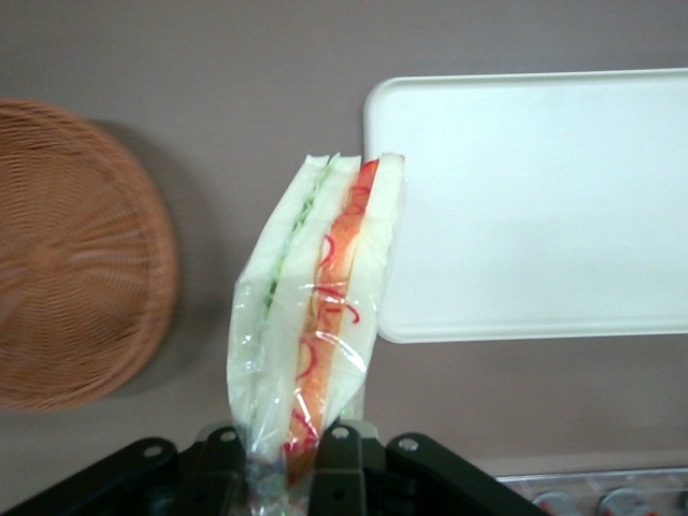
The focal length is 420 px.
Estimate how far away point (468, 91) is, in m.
0.41
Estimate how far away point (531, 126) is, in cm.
41.3
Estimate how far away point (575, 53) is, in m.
0.41
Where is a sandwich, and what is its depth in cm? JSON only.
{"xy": [318, 291], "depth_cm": 13.5}
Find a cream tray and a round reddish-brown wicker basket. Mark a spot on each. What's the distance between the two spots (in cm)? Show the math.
Cream tray: pixel (538, 205), depth ≈ 42.5 cm
Round reddish-brown wicker basket: pixel (76, 253), depth ≈ 42.1 cm
Offset across the image ≈ 47.2 cm
Depth offset = 42.5 - 42.1 = 0.4 cm
Straight-line distance = √(offset across the image² + depth offset²) = √(47.2² + 0.4²) = 47.2 cm
